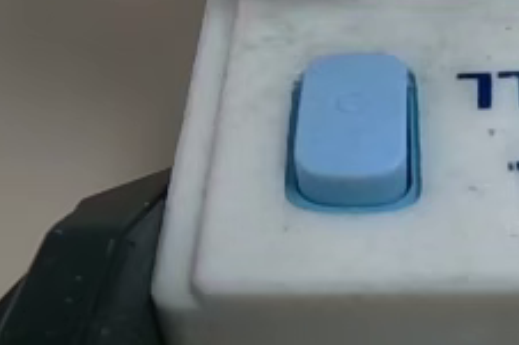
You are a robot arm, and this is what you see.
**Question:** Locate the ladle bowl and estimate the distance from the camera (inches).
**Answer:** not found

